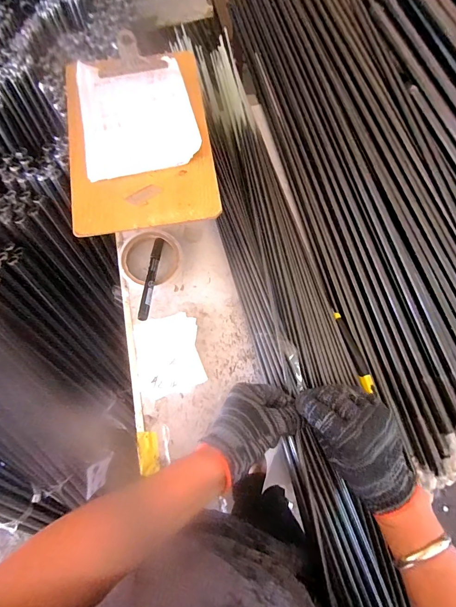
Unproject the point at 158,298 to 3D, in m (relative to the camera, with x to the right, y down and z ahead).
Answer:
(-0.108, -0.009, 0.511)

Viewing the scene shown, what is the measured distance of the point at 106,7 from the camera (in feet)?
2.009

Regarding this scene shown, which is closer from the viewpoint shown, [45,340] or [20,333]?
[20,333]

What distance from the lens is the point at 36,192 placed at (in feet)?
2.118

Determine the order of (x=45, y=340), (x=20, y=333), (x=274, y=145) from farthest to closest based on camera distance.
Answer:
(x=45, y=340) > (x=20, y=333) > (x=274, y=145)

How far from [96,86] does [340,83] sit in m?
0.411

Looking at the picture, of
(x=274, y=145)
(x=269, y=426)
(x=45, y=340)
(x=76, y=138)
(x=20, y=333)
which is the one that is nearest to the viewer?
(x=269, y=426)

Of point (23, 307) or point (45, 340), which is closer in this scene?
point (23, 307)

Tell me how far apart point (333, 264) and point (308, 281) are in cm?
5.1

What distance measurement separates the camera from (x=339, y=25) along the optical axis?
2.007ft

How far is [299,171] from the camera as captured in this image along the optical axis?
1.818 feet

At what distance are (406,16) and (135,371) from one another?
79.2cm

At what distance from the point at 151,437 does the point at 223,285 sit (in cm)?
24.4

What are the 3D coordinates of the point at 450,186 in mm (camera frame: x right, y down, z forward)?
(360, -190, 520)

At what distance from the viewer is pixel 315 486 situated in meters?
0.381

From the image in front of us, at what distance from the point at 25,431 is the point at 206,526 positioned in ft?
1.886

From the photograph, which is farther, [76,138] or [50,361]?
[50,361]

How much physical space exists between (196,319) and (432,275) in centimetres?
35.0

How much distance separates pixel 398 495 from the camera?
12.69 inches

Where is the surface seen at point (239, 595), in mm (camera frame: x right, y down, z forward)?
(9, 229, 259)

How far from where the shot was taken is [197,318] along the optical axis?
50.2cm

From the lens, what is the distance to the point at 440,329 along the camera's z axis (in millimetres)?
445

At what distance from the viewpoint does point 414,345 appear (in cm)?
44.7
